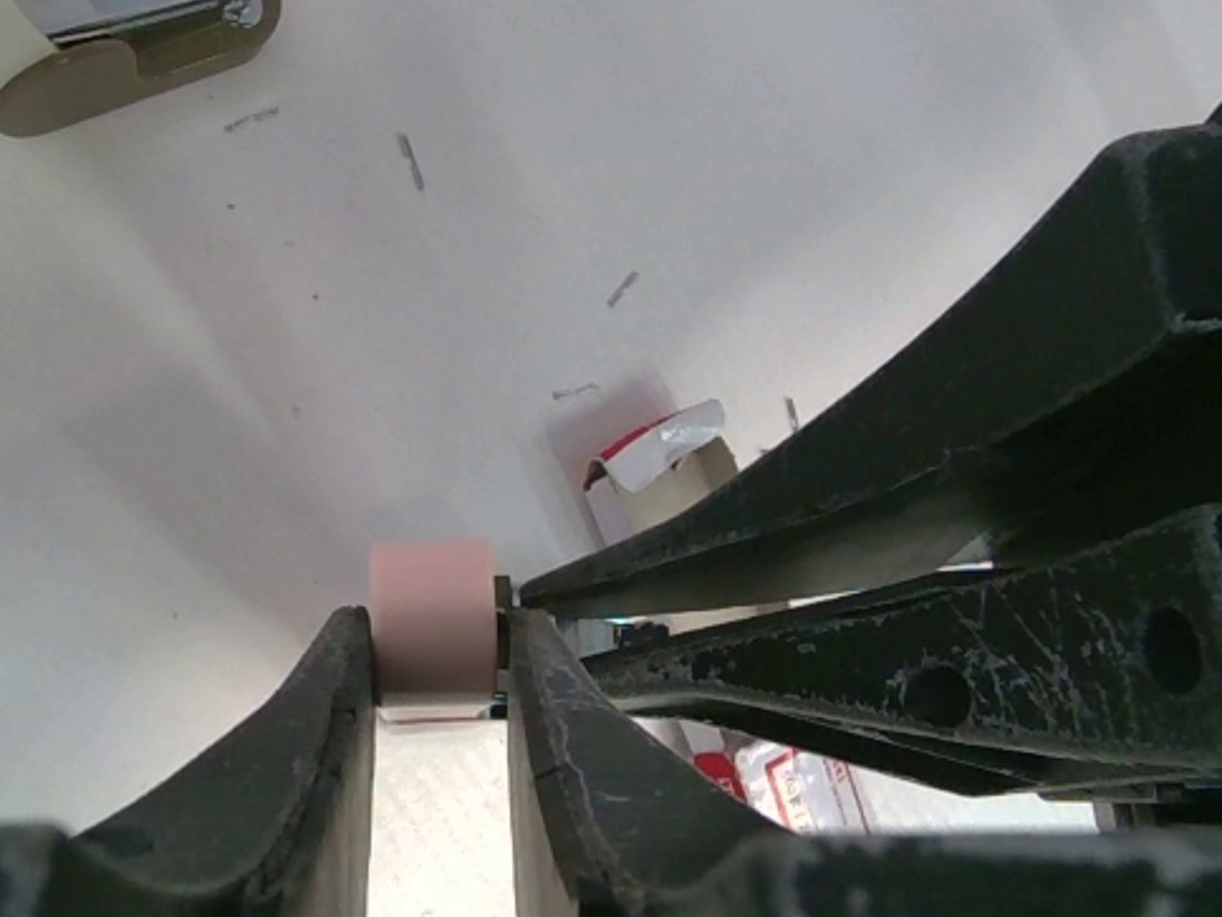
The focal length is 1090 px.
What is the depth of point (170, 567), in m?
0.187
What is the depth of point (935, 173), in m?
0.324
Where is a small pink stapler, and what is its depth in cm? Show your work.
Position in the image: (433, 610)
Edges: (434, 541), (434, 708)
Apparent size = 708 − 541 = 167 px
Actual size ≈ 2.1 cm
Distance from the camera = focal length × actual size ÷ apparent size = 1090 × 2.1 ÷ 167 = 13.7 cm
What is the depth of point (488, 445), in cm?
22.5
